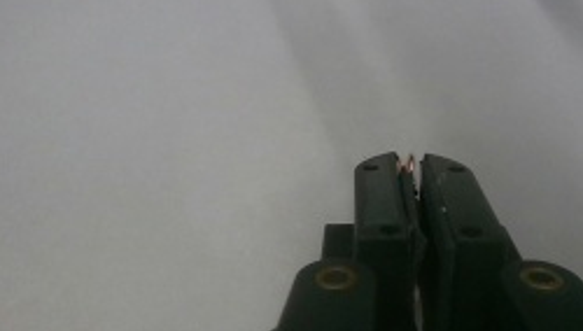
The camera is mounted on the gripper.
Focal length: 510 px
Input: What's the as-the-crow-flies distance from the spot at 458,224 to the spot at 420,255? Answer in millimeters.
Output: 12 mm
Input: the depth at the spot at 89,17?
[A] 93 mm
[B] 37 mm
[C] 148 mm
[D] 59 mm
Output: C
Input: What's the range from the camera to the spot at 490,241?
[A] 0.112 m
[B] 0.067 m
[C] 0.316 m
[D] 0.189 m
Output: B
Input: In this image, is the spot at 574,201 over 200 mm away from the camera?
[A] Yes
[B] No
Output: B
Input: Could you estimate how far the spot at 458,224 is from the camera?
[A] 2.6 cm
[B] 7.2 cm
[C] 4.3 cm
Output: B
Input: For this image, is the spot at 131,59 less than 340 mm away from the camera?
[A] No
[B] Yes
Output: B
